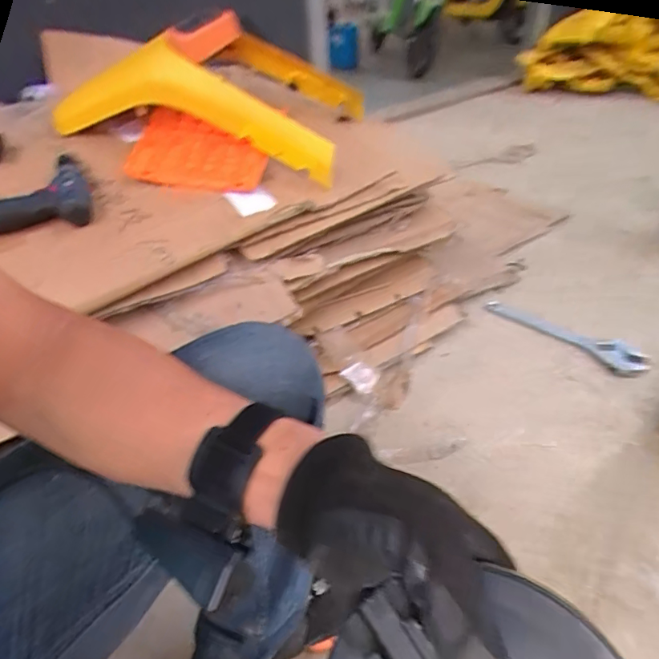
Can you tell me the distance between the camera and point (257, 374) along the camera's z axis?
13.94 inches

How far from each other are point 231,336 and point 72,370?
0.11 metres

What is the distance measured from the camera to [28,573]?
0.33 m

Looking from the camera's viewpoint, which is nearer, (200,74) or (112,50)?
(200,74)

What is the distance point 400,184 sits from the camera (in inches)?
38.75

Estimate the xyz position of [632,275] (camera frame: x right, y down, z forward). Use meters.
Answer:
(0.764, -0.136, 1.231)

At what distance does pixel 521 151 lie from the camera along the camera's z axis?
1.83m

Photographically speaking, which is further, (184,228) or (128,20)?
(128,20)

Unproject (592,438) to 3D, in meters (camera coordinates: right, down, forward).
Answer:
(0.470, 0.194, 0.872)

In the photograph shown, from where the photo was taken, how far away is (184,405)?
285 millimetres

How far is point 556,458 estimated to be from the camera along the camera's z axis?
0.84m

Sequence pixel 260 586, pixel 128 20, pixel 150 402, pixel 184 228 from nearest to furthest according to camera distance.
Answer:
pixel 150 402
pixel 260 586
pixel 184 228
pixel 128 20

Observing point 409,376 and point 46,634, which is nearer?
point 46,634

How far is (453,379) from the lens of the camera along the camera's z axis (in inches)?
38.77

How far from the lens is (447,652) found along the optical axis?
174 mm

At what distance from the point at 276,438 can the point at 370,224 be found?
31.25 inches

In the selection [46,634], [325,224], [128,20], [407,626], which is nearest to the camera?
[407,626]

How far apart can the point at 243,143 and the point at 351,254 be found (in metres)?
0.30

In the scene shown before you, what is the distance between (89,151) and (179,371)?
2.783 ft

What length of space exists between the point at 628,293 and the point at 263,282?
0.89 metres

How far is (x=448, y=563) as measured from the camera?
18.6cm

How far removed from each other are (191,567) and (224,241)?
62.9 cm

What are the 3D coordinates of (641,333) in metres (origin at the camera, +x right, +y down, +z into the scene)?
(0.696, 0.010, 1.089)
